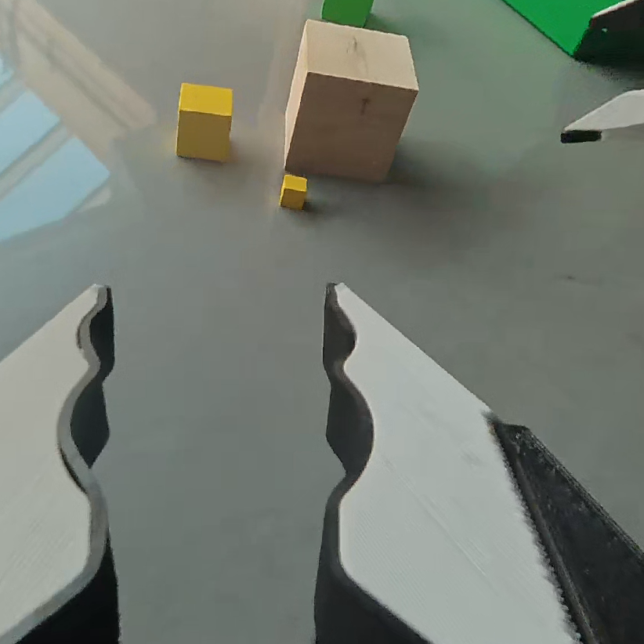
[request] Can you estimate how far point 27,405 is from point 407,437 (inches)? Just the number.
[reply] 2.3
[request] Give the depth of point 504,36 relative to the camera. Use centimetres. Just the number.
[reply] 48.0
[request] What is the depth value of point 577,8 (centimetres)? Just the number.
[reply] 46.0
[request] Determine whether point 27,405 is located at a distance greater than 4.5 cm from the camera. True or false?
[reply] true
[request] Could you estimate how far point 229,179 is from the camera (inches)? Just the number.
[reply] 11.9
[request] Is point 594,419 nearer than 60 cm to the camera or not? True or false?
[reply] true
